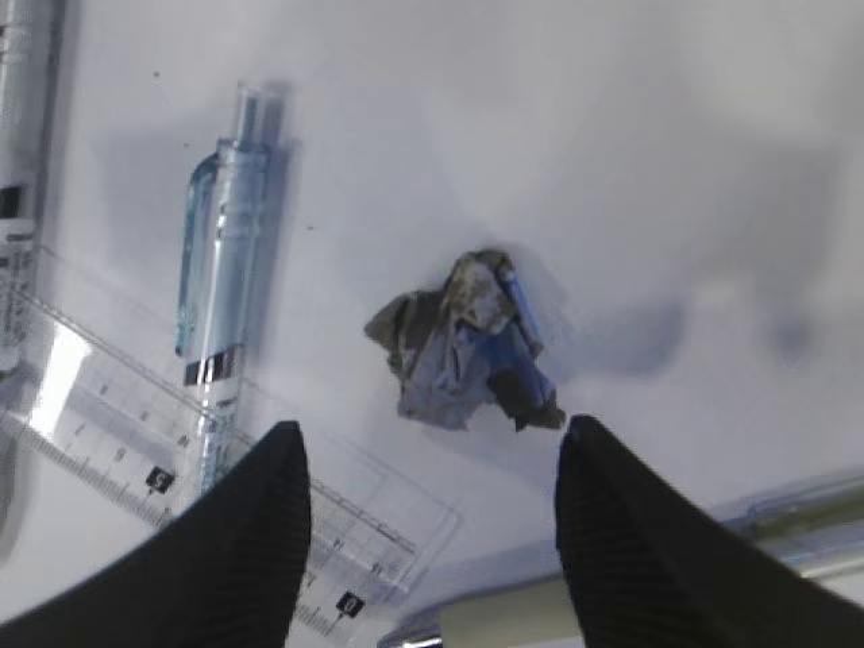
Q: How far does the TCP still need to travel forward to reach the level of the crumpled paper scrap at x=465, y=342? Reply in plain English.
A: 1.6 cm in the pointing direction.
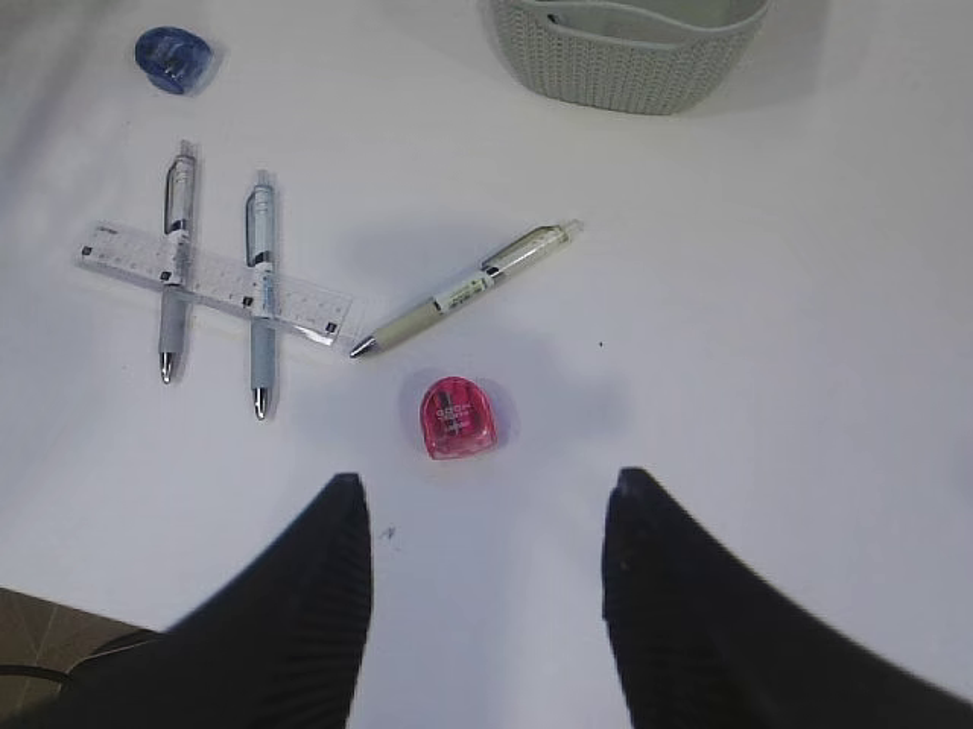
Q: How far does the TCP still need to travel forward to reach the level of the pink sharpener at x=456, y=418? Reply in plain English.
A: 22.8 cm in the pointing direction.
